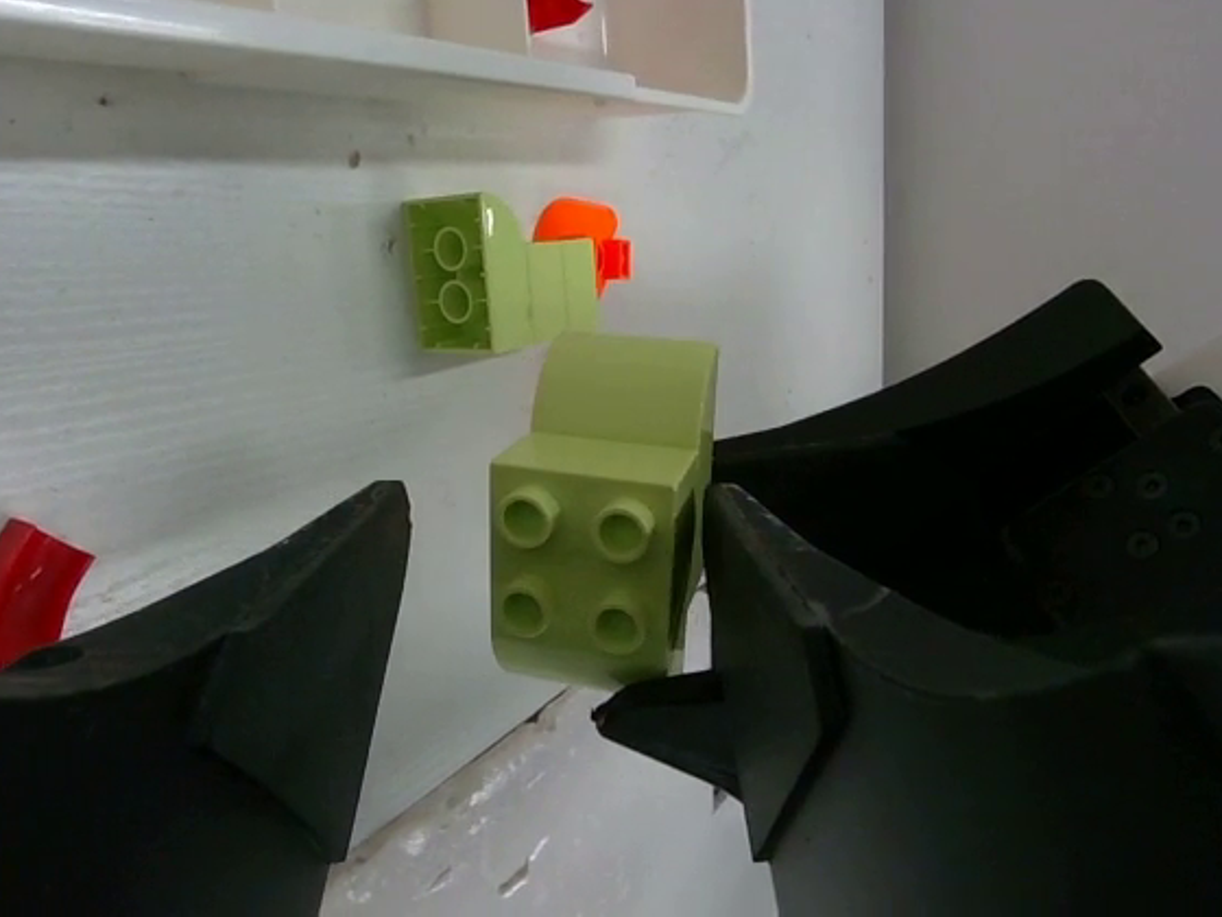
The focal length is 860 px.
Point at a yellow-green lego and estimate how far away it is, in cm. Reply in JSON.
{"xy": [598, 492], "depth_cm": 13.7}
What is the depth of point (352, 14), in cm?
23.6
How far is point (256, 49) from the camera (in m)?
0.149
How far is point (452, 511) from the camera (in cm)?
28.8
